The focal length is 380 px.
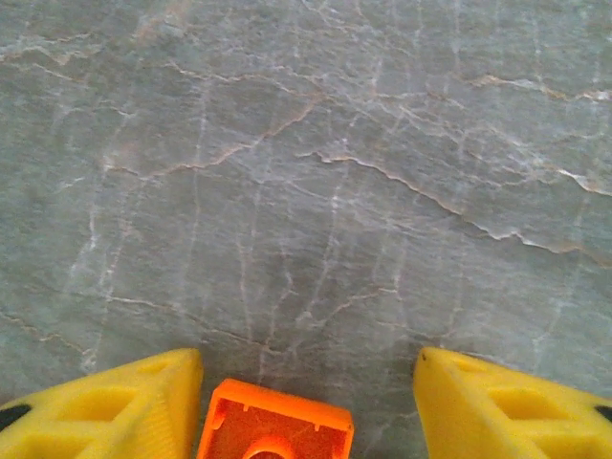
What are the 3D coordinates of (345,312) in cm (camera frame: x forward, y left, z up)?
(9.7, -0.9, -2.2)

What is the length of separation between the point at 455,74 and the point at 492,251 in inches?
1.98

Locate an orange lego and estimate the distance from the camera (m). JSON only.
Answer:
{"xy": [275, 430], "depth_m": 0.088}

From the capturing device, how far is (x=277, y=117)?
4.10 inches

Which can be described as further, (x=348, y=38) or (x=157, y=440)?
(x=348, y=38)

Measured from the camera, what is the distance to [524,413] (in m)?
0.072

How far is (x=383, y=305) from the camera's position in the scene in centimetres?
9.7

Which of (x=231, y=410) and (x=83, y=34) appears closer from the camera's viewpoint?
(x=231, y=410)

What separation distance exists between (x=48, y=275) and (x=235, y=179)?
57 mm

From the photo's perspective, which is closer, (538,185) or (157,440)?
(157,440)

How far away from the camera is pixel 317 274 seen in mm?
98

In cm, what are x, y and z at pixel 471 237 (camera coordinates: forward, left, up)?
(9.8, -4.3, -0.3)

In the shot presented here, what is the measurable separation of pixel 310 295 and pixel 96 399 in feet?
0.168

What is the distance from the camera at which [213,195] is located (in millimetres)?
102

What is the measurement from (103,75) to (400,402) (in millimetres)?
121

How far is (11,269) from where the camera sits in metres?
0.101

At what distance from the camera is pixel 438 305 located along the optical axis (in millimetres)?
96

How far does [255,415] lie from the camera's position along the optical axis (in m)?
0.087
